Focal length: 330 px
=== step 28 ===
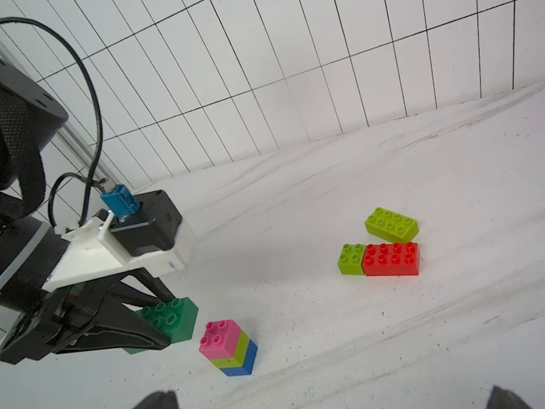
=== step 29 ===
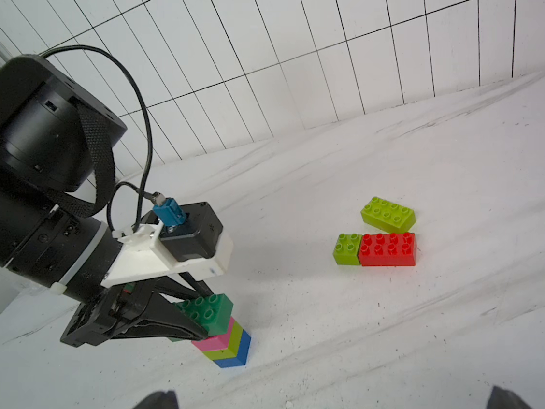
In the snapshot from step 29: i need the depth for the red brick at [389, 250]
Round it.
It's 35 cm away.
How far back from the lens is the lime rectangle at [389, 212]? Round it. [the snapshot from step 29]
Roughly 39 cm from the viewpoint.
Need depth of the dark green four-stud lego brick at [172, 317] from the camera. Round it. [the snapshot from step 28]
Estimated at 31 cm.
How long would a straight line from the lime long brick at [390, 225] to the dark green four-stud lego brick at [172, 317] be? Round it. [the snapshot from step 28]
Estimated: 27 cm.
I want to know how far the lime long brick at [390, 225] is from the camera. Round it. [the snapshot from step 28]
40 cm, roughly.
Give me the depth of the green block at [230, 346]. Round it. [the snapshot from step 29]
35 cm from the camera.
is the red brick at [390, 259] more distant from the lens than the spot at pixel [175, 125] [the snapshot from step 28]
no
